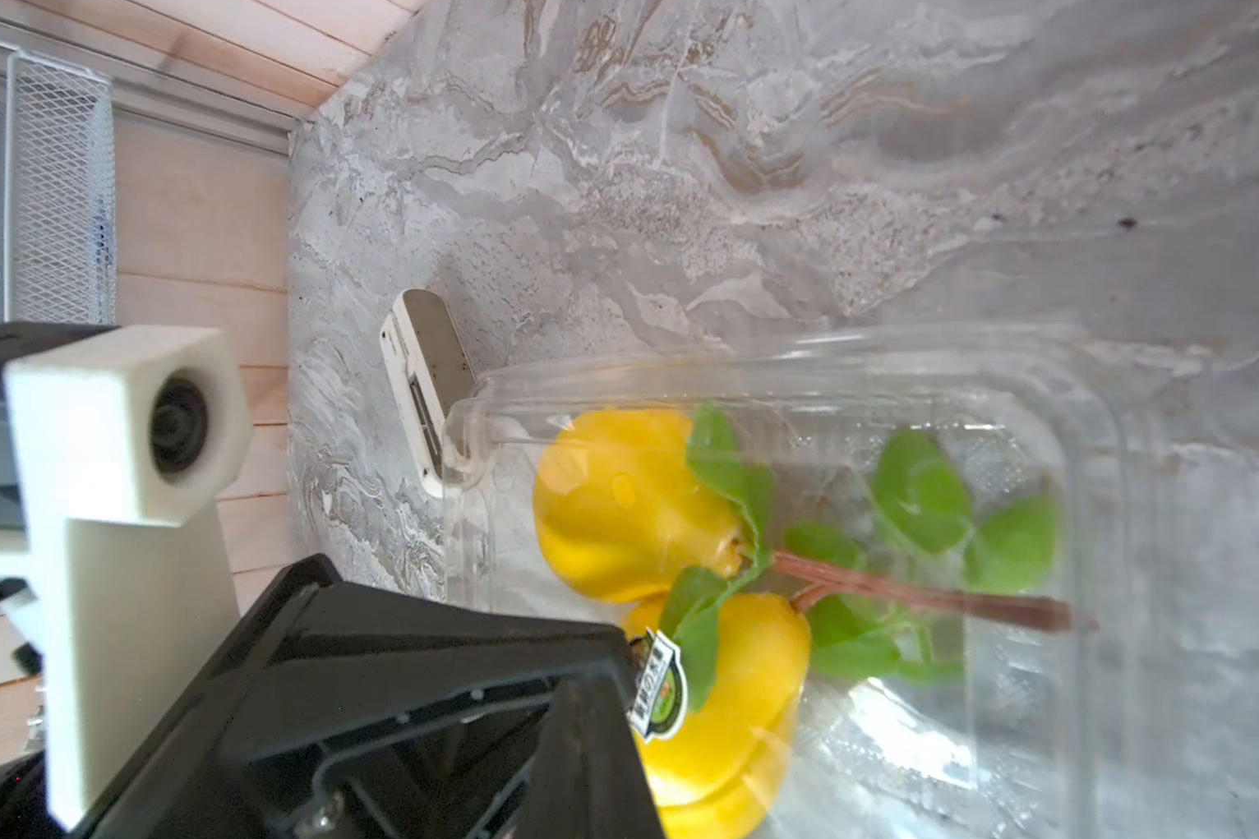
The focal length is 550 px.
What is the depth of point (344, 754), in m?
0.102
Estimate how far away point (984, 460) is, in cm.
13.4
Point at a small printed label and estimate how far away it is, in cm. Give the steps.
Location: (657, 683)
Edge pixels: (657, 739), (662, 631)
Span in the image = sqrt((662 - 657)**2 + (739 - 631)**2) = 108 px
Physical span ~ 2.3 cm
Distance = focal length * physical span / span in the image = 550 * 2.3 / 108 = 11.7 cm
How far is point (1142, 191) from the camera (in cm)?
11.7
